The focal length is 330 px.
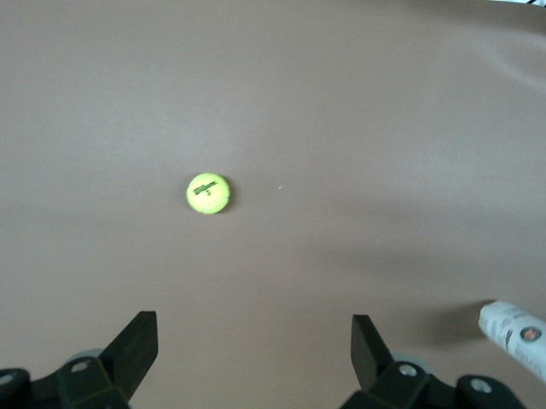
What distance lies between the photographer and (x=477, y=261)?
602mm

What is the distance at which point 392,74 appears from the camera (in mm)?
566

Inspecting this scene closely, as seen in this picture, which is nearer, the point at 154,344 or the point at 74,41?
the point at 154,344

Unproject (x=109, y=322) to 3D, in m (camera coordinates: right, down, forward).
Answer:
(-0.318, 0.219, 0.628)

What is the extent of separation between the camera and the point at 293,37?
1.844ft

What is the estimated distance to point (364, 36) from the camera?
560 mm

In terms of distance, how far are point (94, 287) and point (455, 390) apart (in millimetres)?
662

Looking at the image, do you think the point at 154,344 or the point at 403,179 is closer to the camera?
the point at 154,344

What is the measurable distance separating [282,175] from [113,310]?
412 millimetres

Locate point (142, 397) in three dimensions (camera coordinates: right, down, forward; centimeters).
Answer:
(-26.1, 37.3, 64.5)

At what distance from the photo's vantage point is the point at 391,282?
1.997 ft

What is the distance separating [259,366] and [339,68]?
1.859ft

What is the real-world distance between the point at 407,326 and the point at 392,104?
40.9cm

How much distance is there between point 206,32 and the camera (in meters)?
0.564

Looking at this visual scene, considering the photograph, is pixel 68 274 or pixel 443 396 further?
pixel 68 274

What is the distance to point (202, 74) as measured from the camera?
0.572 meters

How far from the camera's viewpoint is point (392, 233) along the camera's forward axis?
0.598 metres
